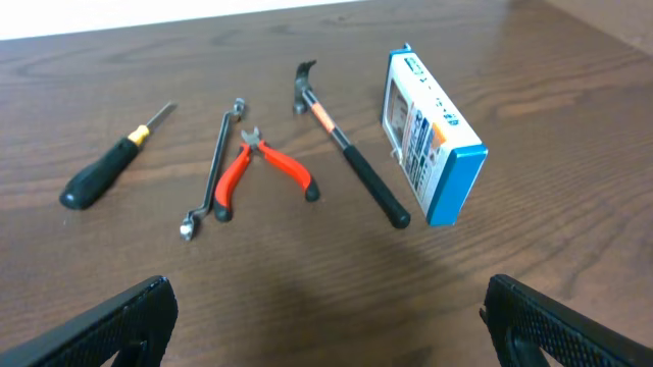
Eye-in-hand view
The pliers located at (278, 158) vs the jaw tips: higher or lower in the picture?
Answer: Higher
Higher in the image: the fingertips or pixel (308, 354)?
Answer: The fingertips
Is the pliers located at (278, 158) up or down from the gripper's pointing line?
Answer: Down
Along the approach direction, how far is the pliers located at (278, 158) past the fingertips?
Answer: 19.9 centimetres
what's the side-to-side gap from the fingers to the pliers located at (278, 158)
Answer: Left: 4.1 centimetres
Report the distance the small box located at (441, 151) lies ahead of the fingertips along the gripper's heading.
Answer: 13.3 centimetres
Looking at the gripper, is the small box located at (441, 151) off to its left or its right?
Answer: Right
